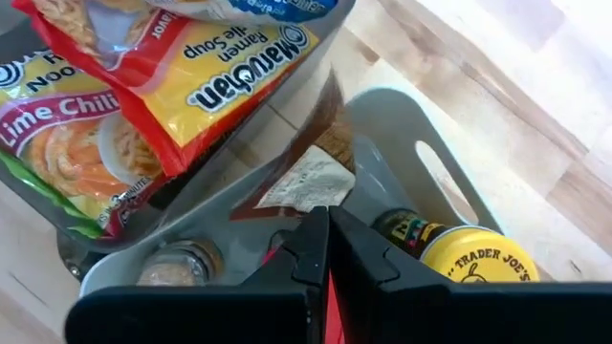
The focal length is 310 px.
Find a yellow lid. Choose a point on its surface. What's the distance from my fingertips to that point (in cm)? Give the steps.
Where the fingertips would meet: at (333, 222), depth ≈ 10.9 cm
Yellow lid: at (472, 254), depth ≈ 12.3 cm
Forward = object depth - fingertip depth = 12.3 - 10.9 = 1.4 cm
Right of the fingertips ≈ 5.7 cm
Down from the fingertips ≈ 1.6 cm
Total distance = √(forward² + right² + down²) = √(1.4² + 5.7² + 1.6²) = 6.1 cm
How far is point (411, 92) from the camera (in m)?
0.241
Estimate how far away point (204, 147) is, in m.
0.149
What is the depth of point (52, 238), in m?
0.220
